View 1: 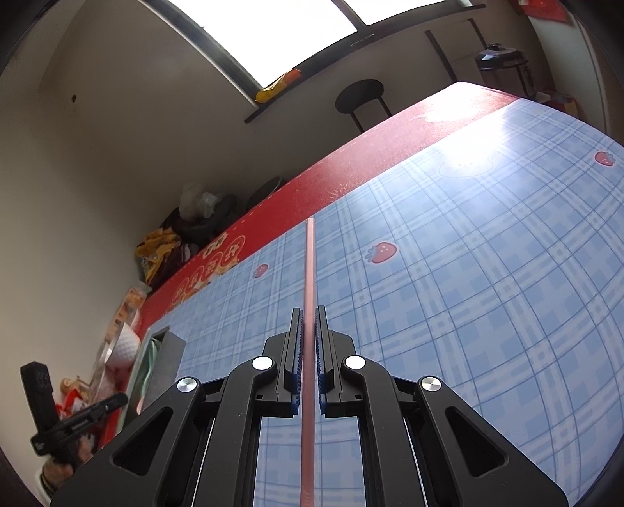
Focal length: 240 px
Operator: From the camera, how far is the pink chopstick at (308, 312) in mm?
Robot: 123 mm.
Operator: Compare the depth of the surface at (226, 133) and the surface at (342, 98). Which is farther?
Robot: The surface at (226, 133).
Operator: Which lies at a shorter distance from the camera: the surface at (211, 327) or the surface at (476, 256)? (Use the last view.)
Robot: The surface at (476, 256).
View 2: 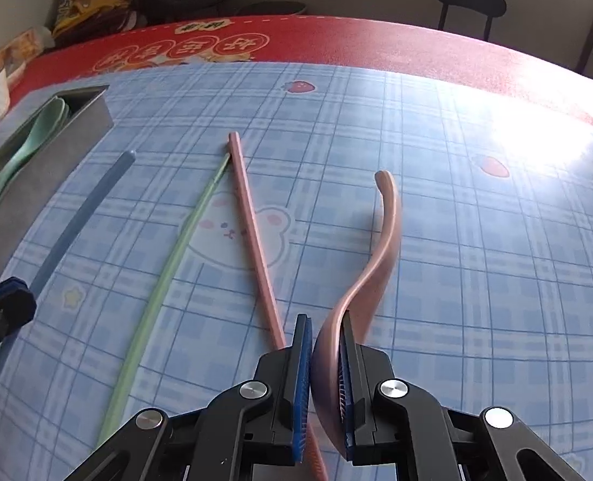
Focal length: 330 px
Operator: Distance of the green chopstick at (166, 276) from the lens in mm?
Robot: 169 mm.
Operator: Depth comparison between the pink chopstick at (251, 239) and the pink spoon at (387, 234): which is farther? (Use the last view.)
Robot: The pink chopstick.
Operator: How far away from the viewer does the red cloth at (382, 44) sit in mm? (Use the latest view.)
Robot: 355 mm.
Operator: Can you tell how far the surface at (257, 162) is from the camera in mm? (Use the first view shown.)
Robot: 1153 mm.
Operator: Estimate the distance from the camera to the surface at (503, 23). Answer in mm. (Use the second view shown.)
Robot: 823 mm.
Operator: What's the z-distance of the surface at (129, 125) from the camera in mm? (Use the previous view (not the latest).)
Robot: 952 mm.
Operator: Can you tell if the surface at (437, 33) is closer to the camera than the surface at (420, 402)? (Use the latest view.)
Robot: No.
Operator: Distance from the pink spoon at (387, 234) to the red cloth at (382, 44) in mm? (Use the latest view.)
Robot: 327 mm.
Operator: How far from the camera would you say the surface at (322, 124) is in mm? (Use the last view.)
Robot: 245 mm.
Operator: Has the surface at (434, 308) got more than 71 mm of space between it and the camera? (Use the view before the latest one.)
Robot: Yes.
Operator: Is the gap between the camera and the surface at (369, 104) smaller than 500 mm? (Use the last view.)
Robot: Yes.
